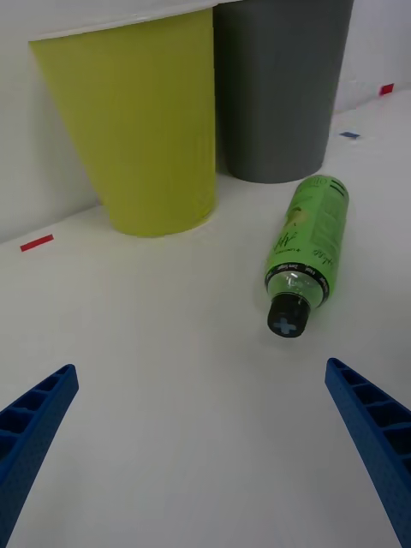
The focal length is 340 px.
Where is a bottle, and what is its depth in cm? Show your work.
Location: (304, 265)
Edges: (271, 250), (337, 262)
Size in the image = sqrt((337 - 271)**2 + (262 - 250)**2) = 67 px
True size ~ 5.7 cm
Depth = focal length * true size / size in the image = 340 * 5.7 / 67 = 28.9 cm
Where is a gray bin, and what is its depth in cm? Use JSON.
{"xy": [277, 80], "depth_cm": 40.9}
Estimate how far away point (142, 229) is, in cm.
43.9
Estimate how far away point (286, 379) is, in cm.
26.0
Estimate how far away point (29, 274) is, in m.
0.426
